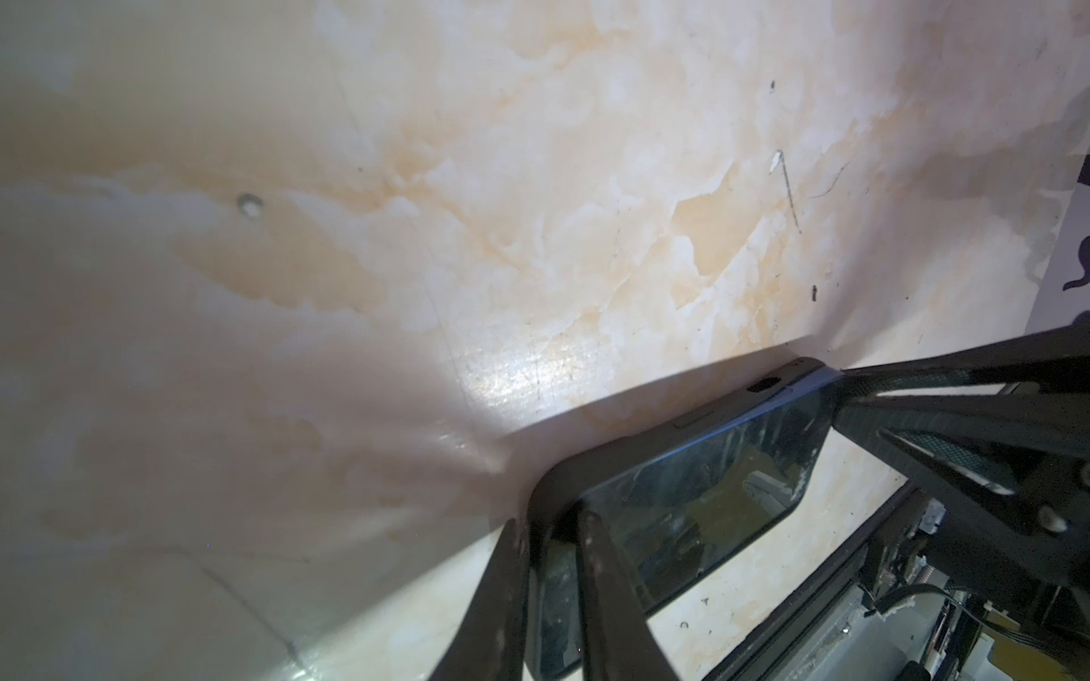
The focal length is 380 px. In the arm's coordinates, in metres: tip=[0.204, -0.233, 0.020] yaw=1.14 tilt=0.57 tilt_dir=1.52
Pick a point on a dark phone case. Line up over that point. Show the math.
Dark phone case: pixel (707, 413)
Going straight down, the gripper lands at: (547, 544)
Offset right in the image: about 0.065 m
Offset up in the image: about 0.014 m
Image right, in the arm's axes = (cos(yaw), sin(yaw)) = (cos(1.14), sin(1.14)) = (0.418, 0.909)
Image up, in the arm's axes = (-sin(yaw), cos(yaw)) = (-0.909, 0.418)
Move = offset right * image right + offset up * image up = 0.065 * (0.418, 0.909) + 0.014 * (-0.909, 0.418) = (0.014, 0.065) m
Goal = tip + move = (0.204, -0.233) + (0.014, 0.065) = (0.218, -0.168) m
Distance to move = sqrt(0.014^2 + 0.065^2) = 0.066 m
Already lined up (within 0.02 m)? 0.066 >= 0.02, so no
